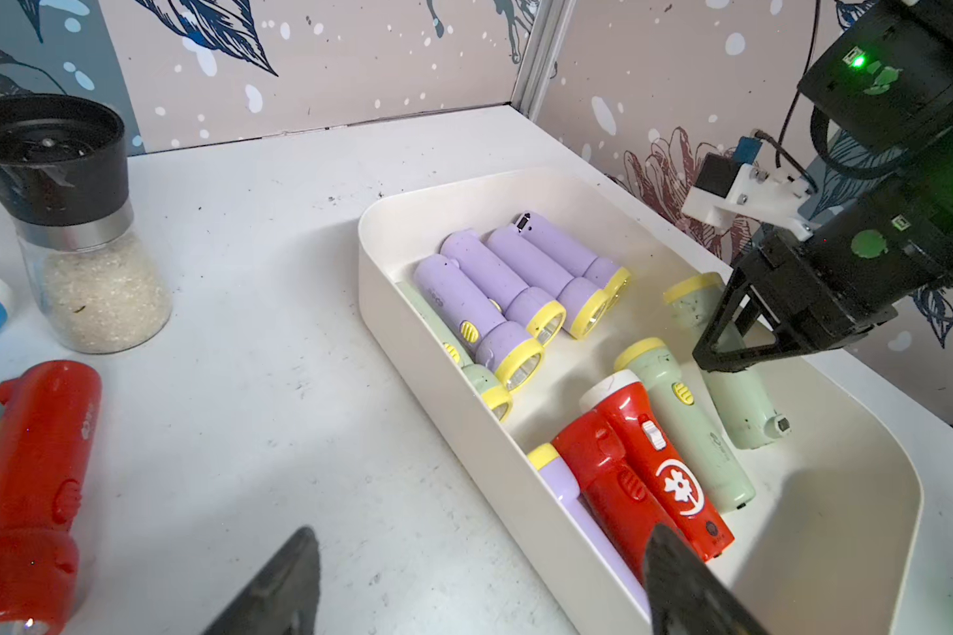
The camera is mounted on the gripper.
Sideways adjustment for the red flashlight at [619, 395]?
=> 9.7 centimetres to the right
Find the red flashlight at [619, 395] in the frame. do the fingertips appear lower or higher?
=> lower
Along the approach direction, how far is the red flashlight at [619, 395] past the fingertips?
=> 17.9 centimetres
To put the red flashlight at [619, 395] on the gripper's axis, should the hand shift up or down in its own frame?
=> down
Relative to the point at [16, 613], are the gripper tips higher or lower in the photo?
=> higher
